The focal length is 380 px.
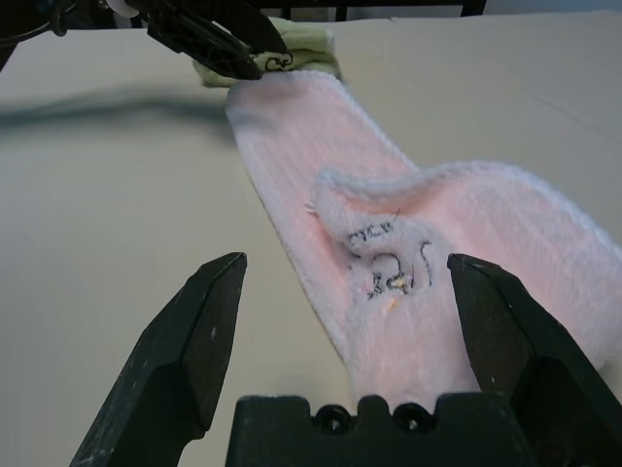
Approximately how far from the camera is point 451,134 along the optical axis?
0.398 metres

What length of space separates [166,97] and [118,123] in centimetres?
7.4

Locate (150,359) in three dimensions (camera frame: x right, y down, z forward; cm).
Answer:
(-3.1, 2.5, 7.7)

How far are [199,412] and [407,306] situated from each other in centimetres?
12.4

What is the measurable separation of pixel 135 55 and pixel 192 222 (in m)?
0.373

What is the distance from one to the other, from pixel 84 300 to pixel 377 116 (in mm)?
335

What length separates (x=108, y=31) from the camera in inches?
23.09

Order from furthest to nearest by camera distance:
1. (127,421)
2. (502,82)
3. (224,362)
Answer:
(502,82)
(224,362)
(127,421)

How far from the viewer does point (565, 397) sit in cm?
7.3

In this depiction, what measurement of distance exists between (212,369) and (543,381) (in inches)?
2.89

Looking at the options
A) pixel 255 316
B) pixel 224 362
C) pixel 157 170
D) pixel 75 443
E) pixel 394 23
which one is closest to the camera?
pixel 224 362

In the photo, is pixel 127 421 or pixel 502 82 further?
pixel 502 82

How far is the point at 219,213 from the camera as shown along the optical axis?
0.274 m

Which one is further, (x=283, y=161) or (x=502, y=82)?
(x=502, y=82)

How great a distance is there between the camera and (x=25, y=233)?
9.59 inches

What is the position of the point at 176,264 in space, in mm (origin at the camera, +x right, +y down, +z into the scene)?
(-78, 19, 233)

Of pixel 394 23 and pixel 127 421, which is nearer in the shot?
pixel 127 421

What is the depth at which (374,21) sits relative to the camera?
797 mm

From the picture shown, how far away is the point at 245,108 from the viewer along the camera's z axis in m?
0.390

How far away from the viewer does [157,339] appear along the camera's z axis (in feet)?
0.269

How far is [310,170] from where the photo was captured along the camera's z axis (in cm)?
31.4

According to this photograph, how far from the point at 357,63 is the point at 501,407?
22.48 inches

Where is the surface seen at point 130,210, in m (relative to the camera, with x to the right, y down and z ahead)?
(-0.123, -0.016, 0.269)
